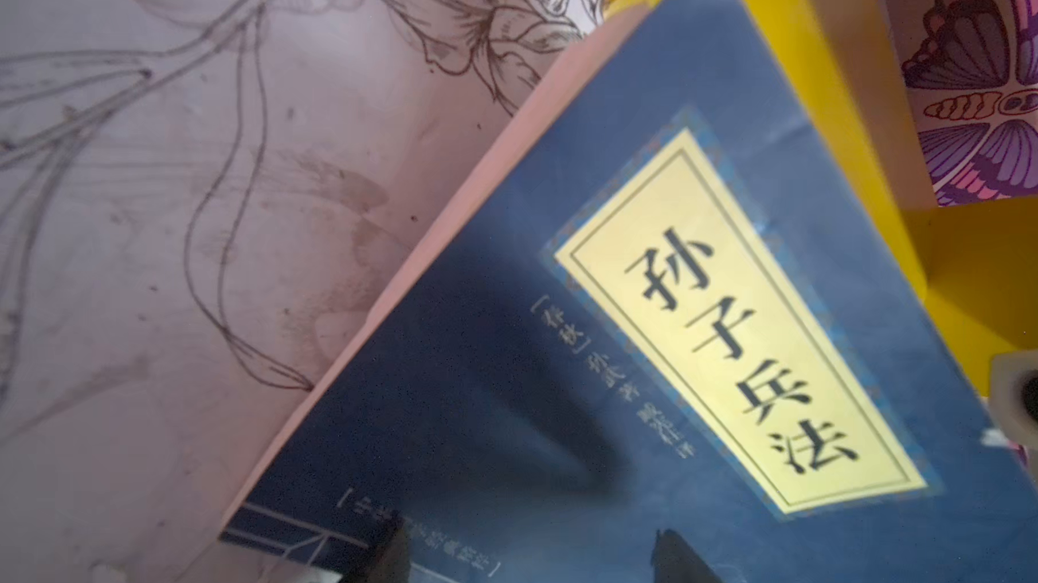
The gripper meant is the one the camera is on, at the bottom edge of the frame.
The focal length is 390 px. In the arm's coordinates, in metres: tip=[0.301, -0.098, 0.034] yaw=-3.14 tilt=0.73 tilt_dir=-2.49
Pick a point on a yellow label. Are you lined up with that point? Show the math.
Yellow label: pixel (670, 259)
Going straight down, the gripper lands at: (488, 523)
Offset right in the image ≈ 0.009 m
Offset up in the image ≈ 0.064 m
Image right, in the arm's axes = (cos(yaw), sin(yaw)) = (cos(-3.14), sin(-3.14)) = (-1.000, -0.002)
Image up, in the arm's axes = (-sin(yaw), cos(yaw)) = (0.002, -1.000)
Move = offset right * image right + offset up * image up = 0.009 * (-1.000, -0.002) + 0.064 * (0.002, -1.000) = (-0.009, -0.064) m
Goal = tip + move = (0.301, -0.098) + (-0.009, -0.064) = (0.292, -0.162) m
Distance to move = sqrt((-0.009)^2 + (-0.064)^2) = 0.065 m
Lined up (within 0.02 m)? 0.065 >= 0.02, so no
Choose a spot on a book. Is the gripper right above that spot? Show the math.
Book: pixel (647, 347)
Going straight down, the gripper lands at: (488, 523)
Offset right in the image ≈ 0.016 m
Offset up in the image ≈ 0.048 m
Image right, in the arm's axes = (cos(yaw), sin(yaw)) = (cos(-3.14), sin(-3.14)) = (-1.000, -0.002)
Image up, in the arm's axes = (-sin(yaw), cos(yaw)) = (0.002, -1.000)
Move = offset right * image right + offset up * image up = 0.016 * (-1.000, -0.002) + 0.048 * (0.002, -1.000) = (-0.016, -0.048) m
Goal = tip + move = (0.301, -0.098) + (-0.016, -0.048) = (0.285, -0.146) m
Distance to move = sqrt((-0.016)^2 + (-0.048)^2) = 0.051 m
Lined up (within 0.02 m)? 0.051 >= 0.02, so no
